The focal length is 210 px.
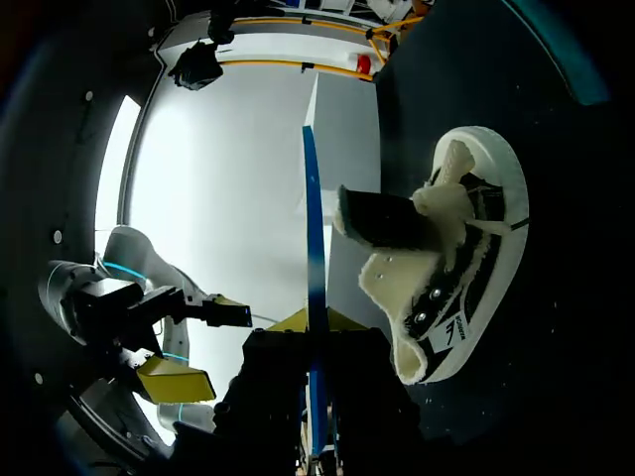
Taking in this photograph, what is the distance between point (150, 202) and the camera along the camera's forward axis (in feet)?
4.727

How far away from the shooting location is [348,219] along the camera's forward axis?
11.0cm

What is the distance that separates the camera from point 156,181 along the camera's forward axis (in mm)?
1435

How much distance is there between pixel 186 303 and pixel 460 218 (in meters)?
0.240

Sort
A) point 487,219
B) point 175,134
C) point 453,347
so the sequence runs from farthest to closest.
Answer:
1. point 175,134
2. point 453,347
3. point 487,219

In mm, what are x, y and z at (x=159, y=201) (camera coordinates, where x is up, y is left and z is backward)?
(301, 1430, -1455)

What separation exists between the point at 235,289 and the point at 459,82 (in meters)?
1.804

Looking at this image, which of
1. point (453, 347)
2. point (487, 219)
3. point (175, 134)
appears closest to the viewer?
point (487, 219)

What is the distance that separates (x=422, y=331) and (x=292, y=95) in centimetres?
193.7

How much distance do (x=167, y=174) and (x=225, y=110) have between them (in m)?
0.764

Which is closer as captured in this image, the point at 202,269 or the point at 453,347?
the point at 453,347

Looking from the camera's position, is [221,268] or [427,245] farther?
[221,268]

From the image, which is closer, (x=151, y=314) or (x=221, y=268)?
(x=151, y=314)

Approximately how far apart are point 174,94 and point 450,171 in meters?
2.439

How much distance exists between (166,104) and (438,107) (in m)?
2.366

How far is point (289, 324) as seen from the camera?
0.300 feet

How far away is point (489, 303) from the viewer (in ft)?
0.390

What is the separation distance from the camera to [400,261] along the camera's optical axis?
181mm

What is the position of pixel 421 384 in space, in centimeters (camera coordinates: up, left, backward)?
(-19.4, -13.3, -19.8)

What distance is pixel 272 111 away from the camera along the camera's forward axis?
5.006 feet

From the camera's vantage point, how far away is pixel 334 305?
676 mm

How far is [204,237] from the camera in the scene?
1.544 m

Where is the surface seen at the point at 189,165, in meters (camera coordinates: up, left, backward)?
(0.602, 1.115, -1.470)
